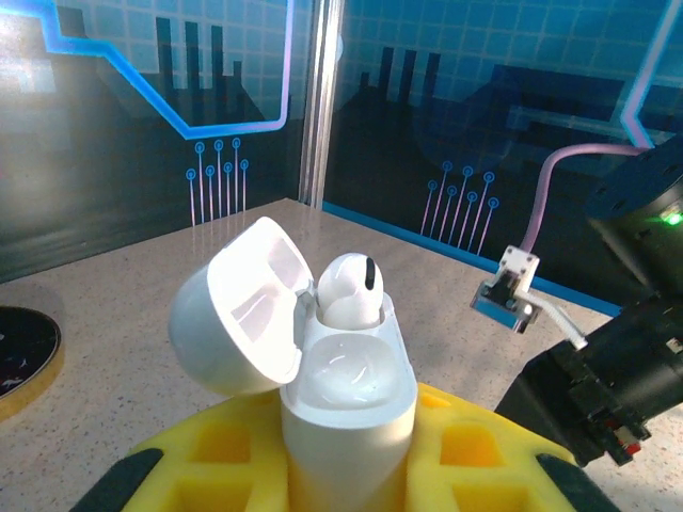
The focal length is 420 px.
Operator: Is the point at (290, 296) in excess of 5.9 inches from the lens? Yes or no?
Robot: no
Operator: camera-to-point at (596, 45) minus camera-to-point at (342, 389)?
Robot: The range offset of the point at (596, 45) beyond the point at (342, 389) is 18.9 inches.
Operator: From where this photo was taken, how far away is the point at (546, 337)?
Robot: In camera coordinates, the point at (546, 337) has a depth of 19.8 inches.
